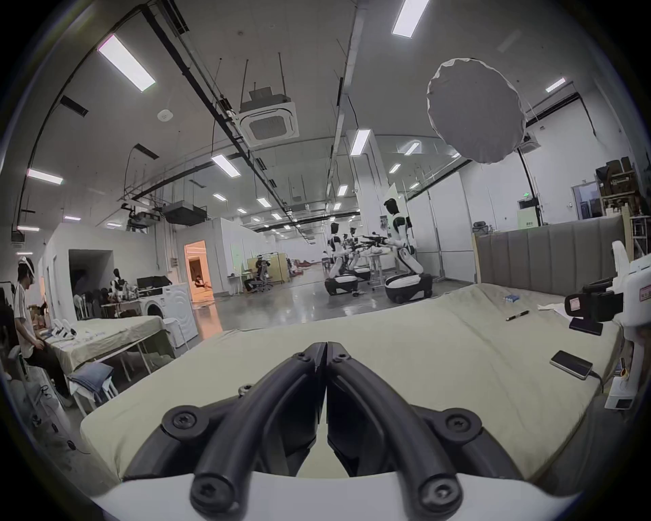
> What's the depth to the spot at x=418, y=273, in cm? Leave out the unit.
269.8
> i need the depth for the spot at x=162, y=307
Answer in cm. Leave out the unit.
183.3
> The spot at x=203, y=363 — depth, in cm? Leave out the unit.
69.3
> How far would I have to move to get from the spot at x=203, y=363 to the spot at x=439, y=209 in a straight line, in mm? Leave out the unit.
3812
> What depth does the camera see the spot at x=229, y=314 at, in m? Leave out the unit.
3.970
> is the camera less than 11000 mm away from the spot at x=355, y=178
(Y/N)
Y
